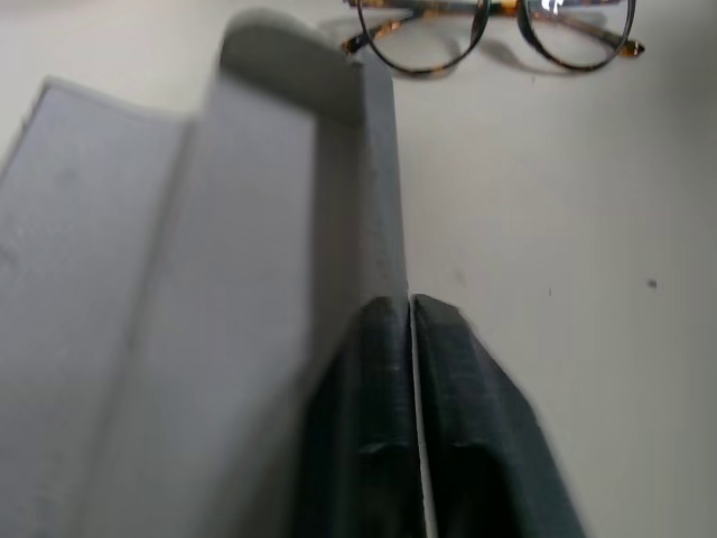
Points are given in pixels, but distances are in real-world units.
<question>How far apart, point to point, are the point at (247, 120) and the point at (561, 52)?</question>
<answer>They're about 14.1 cm apart.</answer>
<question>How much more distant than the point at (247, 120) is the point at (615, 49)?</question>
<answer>4.4 cm behind.</answer>
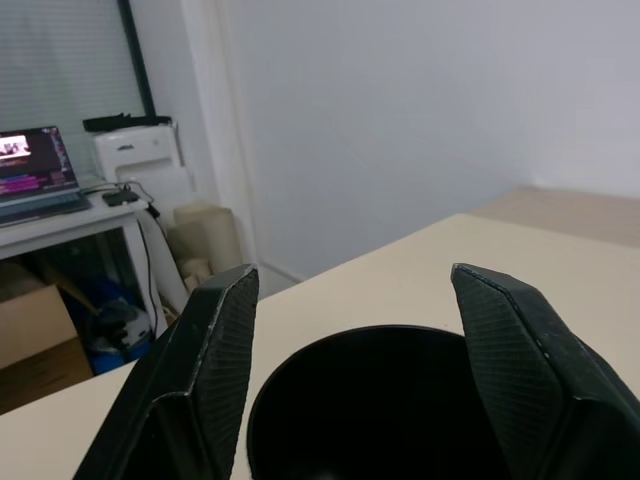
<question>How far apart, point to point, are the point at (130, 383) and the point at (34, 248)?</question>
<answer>They're about 101.6 cm apart.</answer>
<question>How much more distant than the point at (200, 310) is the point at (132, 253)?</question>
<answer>92.8 cm behind.</answer>
